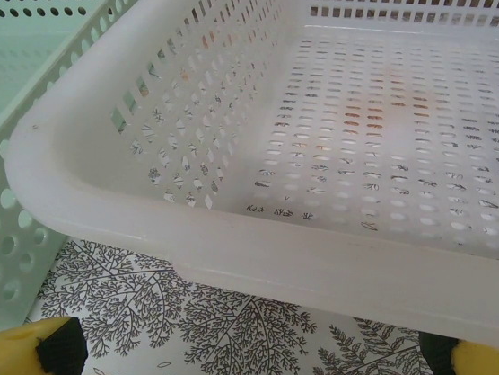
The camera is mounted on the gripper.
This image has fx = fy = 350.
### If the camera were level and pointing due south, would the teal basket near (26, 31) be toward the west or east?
east

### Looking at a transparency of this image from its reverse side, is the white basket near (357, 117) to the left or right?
left

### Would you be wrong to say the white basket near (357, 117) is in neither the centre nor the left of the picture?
no

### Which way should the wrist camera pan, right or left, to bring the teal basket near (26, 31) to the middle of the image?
left

